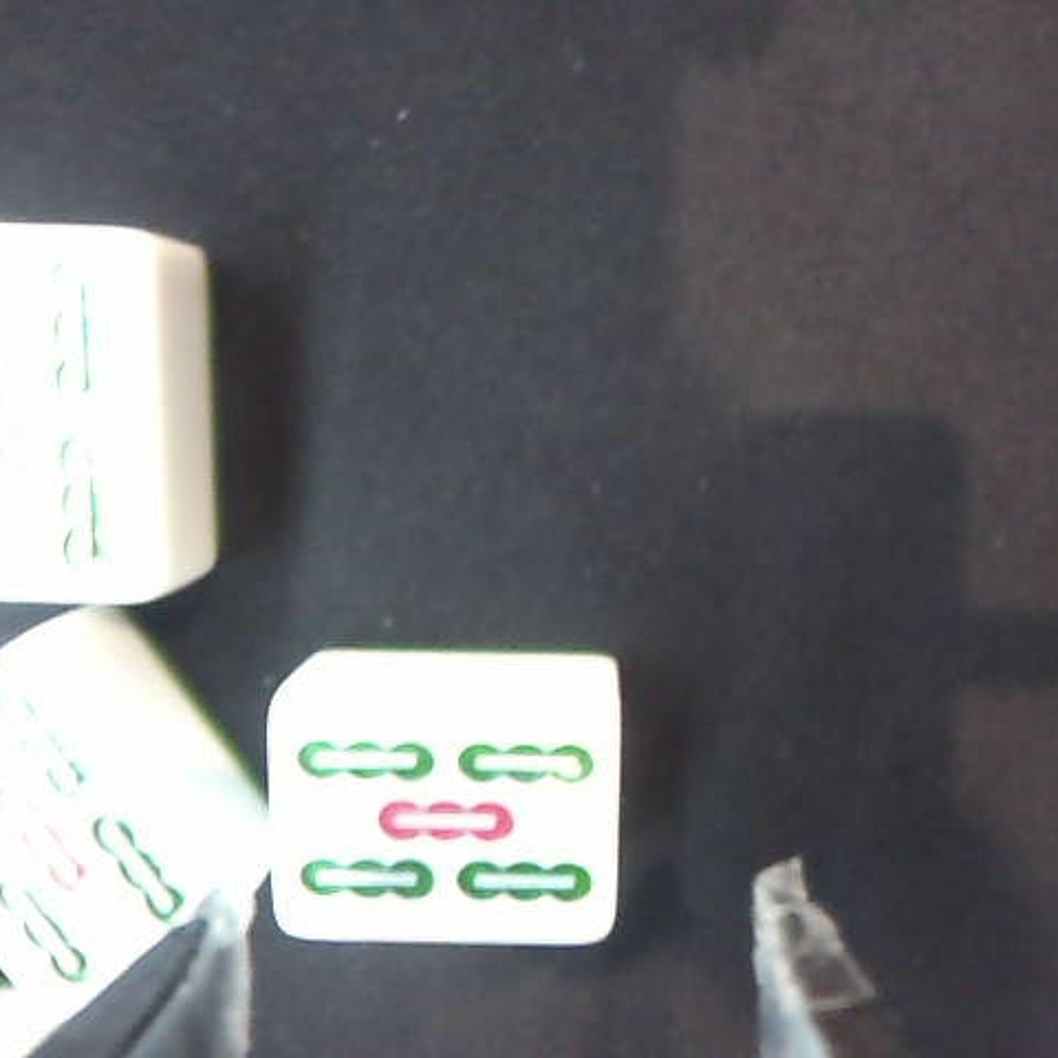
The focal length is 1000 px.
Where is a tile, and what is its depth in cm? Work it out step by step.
Position in the image: (448, 794)
Edges: (270, 794), (618, 801)
Apparent size = √((618 − 270)² + (801 − 794)²) = 348 px
Real size ≈ 4.6 cm
Distance from the camera = focal length × real size / apparent size = 1000 × 4.6 / 348 = 13.2 cm
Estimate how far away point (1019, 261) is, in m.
0.138
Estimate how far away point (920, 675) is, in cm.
15.1
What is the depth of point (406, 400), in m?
0.143
